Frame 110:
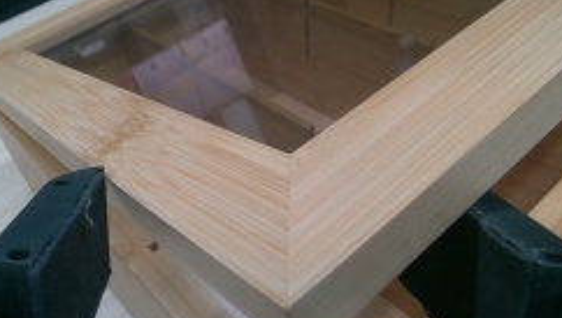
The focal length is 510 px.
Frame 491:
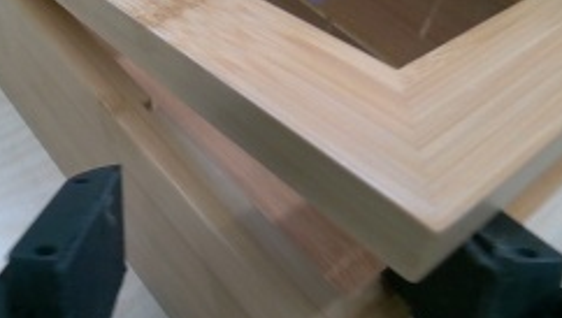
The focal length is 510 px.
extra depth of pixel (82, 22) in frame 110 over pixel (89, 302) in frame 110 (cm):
17.5
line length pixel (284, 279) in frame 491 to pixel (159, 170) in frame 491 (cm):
3.5
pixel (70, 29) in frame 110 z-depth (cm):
25.5
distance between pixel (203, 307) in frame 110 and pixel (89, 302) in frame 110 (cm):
4.4
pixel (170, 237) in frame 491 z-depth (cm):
12.3
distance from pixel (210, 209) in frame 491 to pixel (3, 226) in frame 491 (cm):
12.5
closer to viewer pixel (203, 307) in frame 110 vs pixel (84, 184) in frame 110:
pixel (84, 184) in frame 110
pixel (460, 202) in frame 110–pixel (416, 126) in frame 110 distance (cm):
1.6
